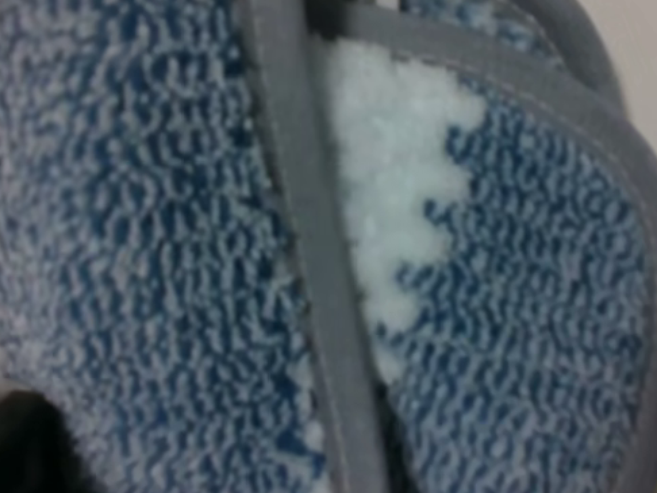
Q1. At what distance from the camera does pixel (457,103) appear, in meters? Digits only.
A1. 0.094

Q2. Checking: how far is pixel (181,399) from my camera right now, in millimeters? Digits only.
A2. 91

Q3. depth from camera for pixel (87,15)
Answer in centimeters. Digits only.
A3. 8.7

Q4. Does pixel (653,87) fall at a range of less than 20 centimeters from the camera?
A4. yes

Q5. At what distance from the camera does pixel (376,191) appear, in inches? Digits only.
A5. 3.7

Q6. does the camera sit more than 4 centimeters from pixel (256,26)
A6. yes

